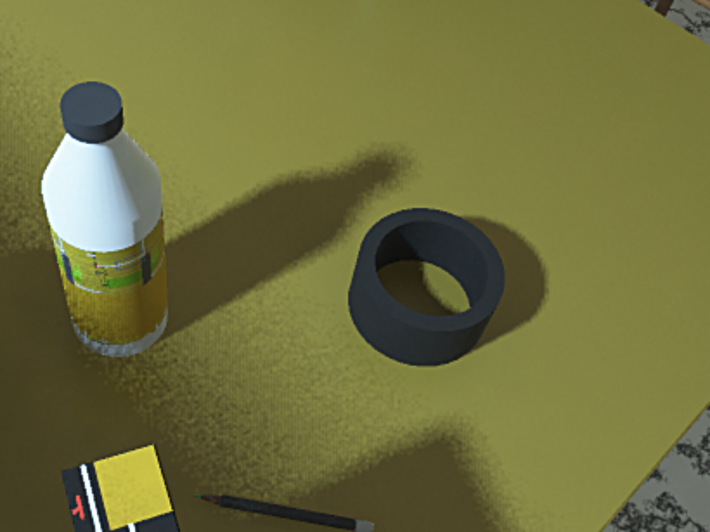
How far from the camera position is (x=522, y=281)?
658 millimetres

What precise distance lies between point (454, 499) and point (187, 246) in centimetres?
25.2

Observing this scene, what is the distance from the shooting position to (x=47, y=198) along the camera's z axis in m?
0.46

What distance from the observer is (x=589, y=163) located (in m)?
0.73

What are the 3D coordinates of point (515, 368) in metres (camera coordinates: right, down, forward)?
(0.108, 0.070, 0.616)

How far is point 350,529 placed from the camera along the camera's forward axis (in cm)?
53.1

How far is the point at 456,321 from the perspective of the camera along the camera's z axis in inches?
22.56

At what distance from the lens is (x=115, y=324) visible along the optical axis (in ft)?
1.78

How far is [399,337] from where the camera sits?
0.58 metres

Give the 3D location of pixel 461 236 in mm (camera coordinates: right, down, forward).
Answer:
(73, -20, 618)

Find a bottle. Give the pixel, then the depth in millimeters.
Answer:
[106,226], 460 millimeters

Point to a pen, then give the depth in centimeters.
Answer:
[290,513], 52.9 centimeters

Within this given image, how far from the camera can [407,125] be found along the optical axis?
73.1cm
